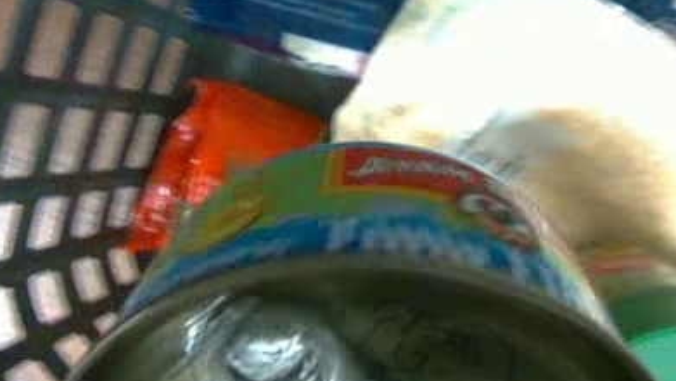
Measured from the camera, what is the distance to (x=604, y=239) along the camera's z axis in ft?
0.661

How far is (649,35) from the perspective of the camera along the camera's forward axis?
161mm

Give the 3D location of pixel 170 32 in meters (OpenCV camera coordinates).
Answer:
(-0.070, -0.066, 0.238)

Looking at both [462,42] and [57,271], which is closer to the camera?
[462,42]

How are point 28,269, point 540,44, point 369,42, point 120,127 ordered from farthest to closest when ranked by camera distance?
1. point 120,127
2. point 28,269
3. point 369,42
4. point 540,44

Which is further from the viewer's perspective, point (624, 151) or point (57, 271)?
point (57, 271)

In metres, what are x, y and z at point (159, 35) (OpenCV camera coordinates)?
(-0.072, -0.063, 0.232)

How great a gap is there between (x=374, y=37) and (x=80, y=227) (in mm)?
146

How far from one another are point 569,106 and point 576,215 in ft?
0.149

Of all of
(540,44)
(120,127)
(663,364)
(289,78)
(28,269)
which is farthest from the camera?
(289,78)

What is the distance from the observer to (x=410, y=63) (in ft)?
0.583

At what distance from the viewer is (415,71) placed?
7.06 inches

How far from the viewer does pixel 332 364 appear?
0.079m

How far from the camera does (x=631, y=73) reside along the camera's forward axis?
0.168m

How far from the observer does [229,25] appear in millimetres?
193

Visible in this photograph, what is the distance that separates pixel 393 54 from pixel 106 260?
162mm

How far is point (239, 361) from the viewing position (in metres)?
0.079

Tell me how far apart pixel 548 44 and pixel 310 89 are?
126 millimetres

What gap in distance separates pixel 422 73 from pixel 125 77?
4.73 inches

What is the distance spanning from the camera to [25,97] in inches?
7.22

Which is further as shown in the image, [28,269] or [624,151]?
[28,269]

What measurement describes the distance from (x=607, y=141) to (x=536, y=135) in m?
0.023

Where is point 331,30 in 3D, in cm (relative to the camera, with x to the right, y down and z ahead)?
(-0.2, -5.4, 18.9)
